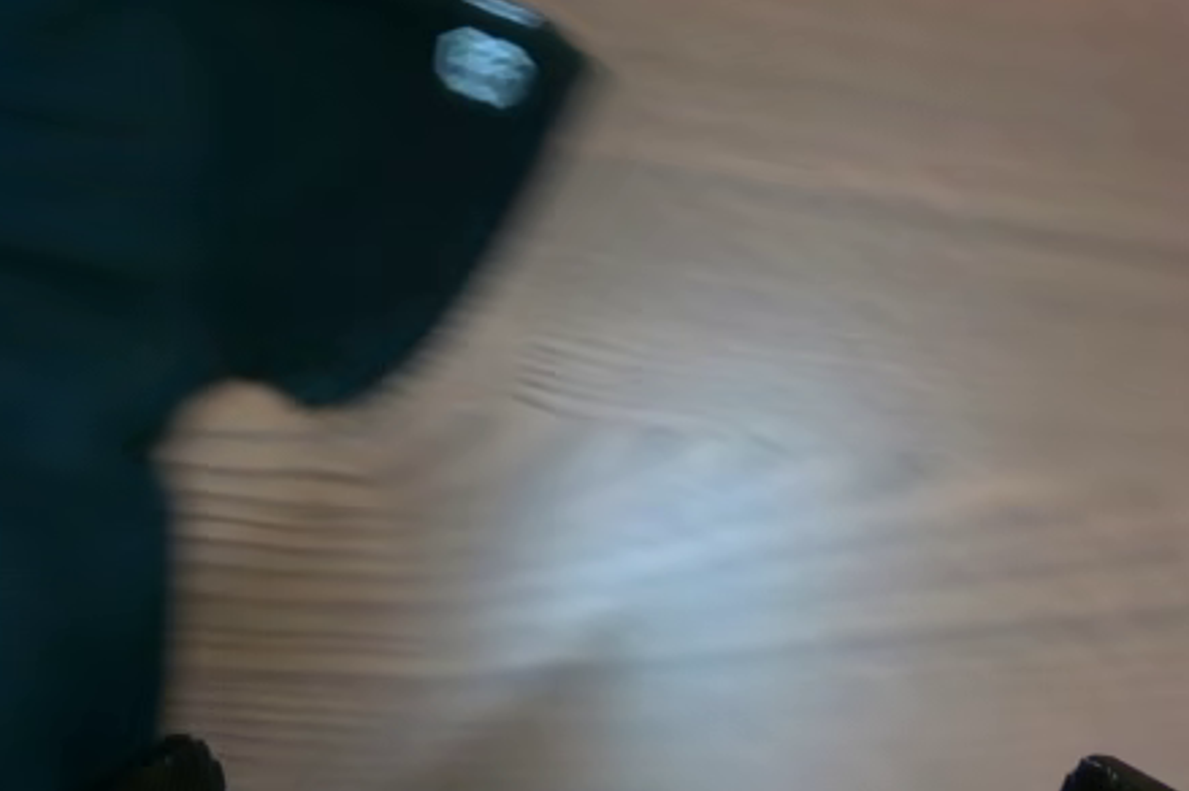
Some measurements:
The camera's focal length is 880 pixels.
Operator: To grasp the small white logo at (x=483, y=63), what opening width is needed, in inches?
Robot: roughly 0.8 in
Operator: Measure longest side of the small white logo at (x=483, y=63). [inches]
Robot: roughly 1.2 in
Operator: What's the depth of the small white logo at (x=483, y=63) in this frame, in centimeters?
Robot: roughly 27.1 cm
